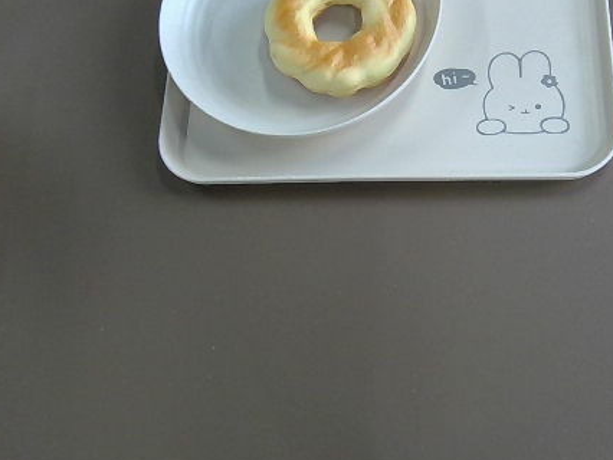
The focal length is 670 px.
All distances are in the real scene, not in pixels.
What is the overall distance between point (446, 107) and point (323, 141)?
0.287ft

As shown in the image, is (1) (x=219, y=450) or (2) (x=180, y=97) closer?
(1) (x=219, y=450)

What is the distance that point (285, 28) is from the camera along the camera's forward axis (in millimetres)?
452

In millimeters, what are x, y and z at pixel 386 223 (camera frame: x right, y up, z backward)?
(52, 4, -431)

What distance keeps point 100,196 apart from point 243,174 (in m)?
0.104

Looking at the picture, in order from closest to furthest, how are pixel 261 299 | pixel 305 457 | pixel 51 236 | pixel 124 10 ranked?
pixel 305 457 < pixel 261 299 < pixel 51 236 < pixel 124 10

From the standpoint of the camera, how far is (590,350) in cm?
38.5

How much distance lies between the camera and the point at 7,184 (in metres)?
0.493

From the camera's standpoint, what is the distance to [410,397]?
39.6cm

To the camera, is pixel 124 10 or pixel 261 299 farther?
pixel 124 10

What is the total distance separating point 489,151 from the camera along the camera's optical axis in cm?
43.2

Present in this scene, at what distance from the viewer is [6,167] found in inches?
19.58

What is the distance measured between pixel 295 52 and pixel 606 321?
26.2cm

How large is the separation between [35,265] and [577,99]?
0.383 meters

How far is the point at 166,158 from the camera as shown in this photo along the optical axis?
46.4 centimetres

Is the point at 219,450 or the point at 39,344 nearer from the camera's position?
the point at 219,450

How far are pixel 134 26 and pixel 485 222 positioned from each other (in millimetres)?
303

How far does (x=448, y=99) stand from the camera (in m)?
0.448

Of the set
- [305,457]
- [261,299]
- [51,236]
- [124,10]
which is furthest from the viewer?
[124,10]

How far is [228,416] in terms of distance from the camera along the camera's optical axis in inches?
16.28

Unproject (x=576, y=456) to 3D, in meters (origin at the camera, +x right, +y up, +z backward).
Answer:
(0.153, -0.129, -0.369)

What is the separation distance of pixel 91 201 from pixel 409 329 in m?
0.238

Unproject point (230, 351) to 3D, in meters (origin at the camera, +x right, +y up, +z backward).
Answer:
(-0.047, -0.077, -0.425)
